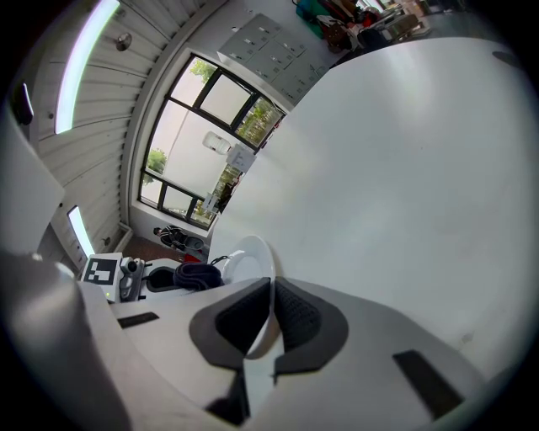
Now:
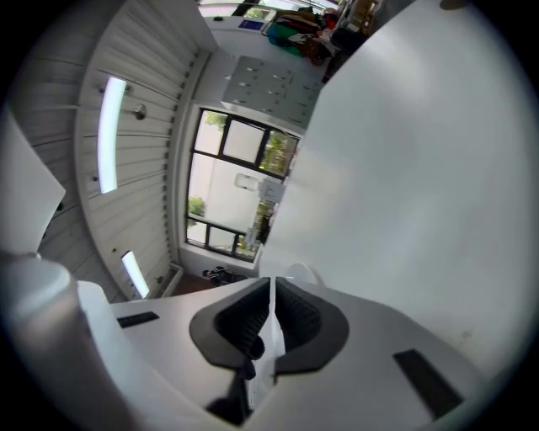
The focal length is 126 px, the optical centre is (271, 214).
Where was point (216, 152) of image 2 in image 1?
[191, 104]
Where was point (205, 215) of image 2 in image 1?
[164, 173]
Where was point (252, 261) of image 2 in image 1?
[207, 229]
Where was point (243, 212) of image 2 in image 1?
[206, 176]
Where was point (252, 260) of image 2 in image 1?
[207, 228]
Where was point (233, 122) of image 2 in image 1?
[222, 77]
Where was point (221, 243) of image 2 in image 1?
[177, 206]
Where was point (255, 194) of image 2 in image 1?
[223, 159]
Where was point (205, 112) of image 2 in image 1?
[195, 59]
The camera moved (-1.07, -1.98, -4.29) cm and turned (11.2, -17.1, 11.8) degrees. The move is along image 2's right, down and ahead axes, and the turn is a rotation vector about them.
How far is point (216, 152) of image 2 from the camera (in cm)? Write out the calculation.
Same point in image 1: (191, 104)
Lens distortion: too large to triangulate
Depth by eye ~ 256.0 cm
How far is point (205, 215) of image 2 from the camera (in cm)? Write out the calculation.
Same point in image 1: (164, 173)
Lens distortion: too large to triangulate
Depth by eye ~ 309.2 cm
